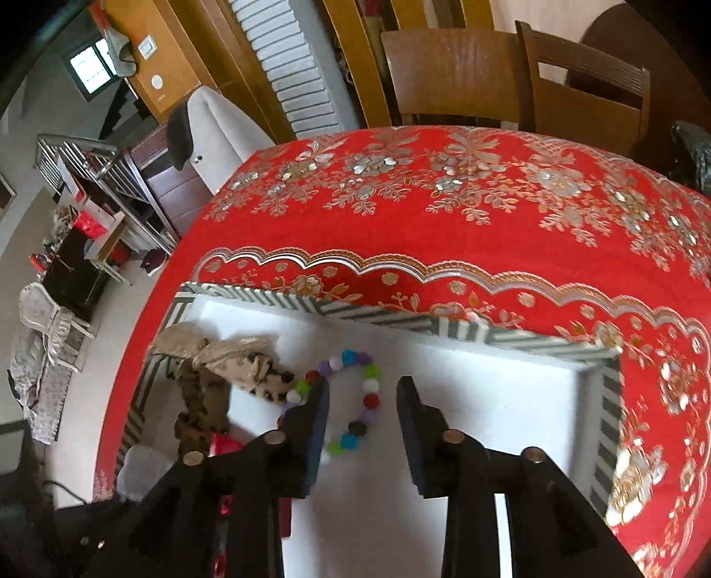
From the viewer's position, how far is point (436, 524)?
0.374 ft

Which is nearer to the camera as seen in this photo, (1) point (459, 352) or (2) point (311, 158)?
(1) point (459, 352)

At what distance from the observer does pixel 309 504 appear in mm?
136

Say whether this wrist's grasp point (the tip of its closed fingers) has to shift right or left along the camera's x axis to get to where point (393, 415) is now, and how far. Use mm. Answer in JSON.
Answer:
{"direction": "right", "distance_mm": 19}

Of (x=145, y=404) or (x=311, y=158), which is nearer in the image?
(x=145, y=404)

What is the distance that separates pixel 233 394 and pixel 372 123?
2.856ft

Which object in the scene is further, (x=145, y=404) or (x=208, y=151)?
(x=208, y=151)

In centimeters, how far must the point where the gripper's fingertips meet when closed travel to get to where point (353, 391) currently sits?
3.6

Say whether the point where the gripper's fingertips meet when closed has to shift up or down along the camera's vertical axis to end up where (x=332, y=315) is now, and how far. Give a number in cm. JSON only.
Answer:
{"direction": "up", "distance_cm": 3.7}

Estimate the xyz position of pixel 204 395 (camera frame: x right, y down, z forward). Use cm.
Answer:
(-11.2, 5.8, 17.1)

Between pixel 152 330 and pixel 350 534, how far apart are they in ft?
0.97

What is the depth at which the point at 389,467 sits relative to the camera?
137 millimetres

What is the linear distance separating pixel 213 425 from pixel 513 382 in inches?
7.78

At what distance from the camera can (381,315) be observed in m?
0.15

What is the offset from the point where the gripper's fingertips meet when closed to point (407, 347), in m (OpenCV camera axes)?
(0.029, -0.017, 0.036)

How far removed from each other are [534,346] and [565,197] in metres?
0.19

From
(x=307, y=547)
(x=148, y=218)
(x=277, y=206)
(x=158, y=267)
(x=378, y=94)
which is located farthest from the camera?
(x=158, y=267)

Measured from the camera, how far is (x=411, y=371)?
15.9 centimetres

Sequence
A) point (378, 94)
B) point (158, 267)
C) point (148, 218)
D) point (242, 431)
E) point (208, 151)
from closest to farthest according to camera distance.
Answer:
point (242, 431), point (208, 151), point (378, 94), point (148, 218), point (158, 267)

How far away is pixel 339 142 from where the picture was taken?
33.3 cm

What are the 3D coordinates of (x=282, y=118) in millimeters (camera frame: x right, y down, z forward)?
(-263, -685, 743)

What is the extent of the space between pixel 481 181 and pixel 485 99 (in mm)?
532

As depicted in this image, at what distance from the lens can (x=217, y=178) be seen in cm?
60.8

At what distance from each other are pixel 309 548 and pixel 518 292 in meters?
0.22

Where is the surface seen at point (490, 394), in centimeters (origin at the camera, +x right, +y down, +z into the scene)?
(7.5, 4.5, 14.0)

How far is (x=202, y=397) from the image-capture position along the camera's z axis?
0.563 feet

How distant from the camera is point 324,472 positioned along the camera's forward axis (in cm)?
14.4
